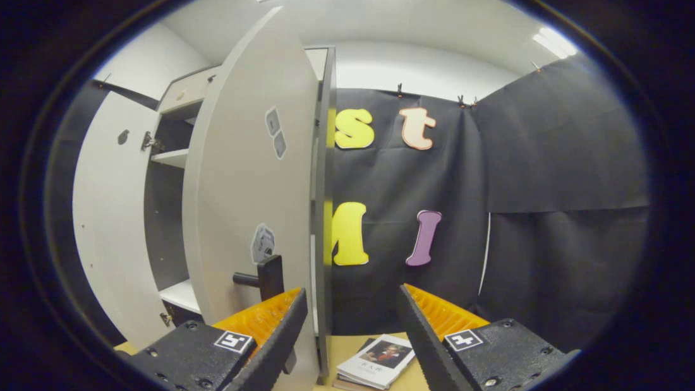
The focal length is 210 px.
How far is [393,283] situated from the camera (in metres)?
0.841

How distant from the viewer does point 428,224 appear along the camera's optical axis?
867mm

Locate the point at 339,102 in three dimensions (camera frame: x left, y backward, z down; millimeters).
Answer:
(40, -948, -552)

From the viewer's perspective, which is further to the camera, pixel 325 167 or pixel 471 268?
pixel 471 268

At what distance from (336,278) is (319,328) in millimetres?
506

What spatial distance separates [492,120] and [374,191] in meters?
0.764

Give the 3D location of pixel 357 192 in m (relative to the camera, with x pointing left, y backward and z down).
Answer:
(-0.043, -0.889, -0.013)

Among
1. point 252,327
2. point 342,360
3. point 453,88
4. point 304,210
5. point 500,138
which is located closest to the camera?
point 252,327

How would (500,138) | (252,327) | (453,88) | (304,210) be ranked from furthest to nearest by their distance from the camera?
(453,88) > (500,138) > (304,210) > (252,327)

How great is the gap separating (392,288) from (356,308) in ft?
0.665

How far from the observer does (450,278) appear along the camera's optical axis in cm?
83.3

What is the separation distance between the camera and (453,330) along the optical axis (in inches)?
2.78

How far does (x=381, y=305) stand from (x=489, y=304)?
0.585 m

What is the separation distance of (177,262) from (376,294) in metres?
0.854

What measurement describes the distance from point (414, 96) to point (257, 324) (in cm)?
120.4

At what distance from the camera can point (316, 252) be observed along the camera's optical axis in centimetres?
33.6

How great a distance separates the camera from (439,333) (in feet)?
0.237

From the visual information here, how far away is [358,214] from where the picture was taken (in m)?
0.861

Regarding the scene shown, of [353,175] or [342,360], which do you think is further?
[353,175]

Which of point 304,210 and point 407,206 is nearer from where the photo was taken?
point 304,210

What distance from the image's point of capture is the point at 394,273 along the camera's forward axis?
84.6 cm

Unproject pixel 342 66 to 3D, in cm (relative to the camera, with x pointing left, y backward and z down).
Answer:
(2.7, -100.1, -90.7)

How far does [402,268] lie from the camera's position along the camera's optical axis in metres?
0.850
